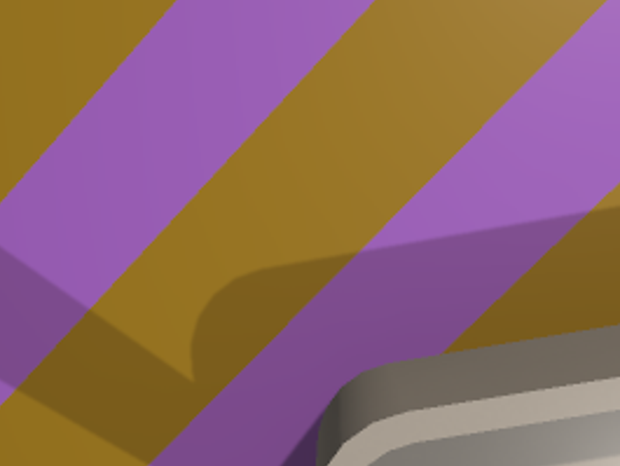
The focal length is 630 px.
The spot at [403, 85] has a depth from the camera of 4 in.
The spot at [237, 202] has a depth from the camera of 4 in.
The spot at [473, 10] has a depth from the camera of 4 in.
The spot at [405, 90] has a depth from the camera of 4 in.
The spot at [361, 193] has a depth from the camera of 4 in.
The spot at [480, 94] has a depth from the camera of 4 in.
